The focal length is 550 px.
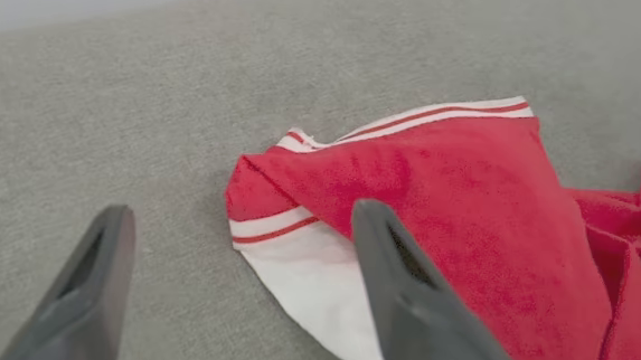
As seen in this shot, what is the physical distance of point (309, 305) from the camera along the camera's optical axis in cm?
25.9

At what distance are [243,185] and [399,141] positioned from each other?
0.258ft

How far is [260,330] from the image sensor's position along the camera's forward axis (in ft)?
0.845

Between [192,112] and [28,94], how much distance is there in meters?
0.099

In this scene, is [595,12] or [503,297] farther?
[595,12]

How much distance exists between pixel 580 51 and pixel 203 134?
0.343m

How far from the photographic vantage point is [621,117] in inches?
17.31

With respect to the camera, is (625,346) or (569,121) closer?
(625,346)

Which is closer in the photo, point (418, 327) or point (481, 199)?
point (418, 327)

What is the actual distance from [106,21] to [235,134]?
0.143 m

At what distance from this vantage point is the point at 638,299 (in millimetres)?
272

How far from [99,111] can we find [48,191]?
6.3 centimetres

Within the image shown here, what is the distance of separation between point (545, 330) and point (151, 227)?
0.182 meters

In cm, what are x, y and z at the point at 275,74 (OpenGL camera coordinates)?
(-3.1, 7.1, -36.8)

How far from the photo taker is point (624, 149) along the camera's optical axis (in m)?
0.416

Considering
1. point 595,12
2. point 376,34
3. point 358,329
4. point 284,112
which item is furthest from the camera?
point 595,12

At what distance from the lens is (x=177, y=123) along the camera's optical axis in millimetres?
318

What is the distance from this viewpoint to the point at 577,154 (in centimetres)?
39.6

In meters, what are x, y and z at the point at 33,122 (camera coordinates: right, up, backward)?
(-0.164, 0.032, -0.295)

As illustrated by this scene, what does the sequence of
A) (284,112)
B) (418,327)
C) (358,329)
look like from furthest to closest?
(284,112), (358,329), (418,327)

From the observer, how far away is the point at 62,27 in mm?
355

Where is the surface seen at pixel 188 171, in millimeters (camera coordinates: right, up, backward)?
(-73, 4, -298)

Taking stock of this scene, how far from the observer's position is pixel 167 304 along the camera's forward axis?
251mm
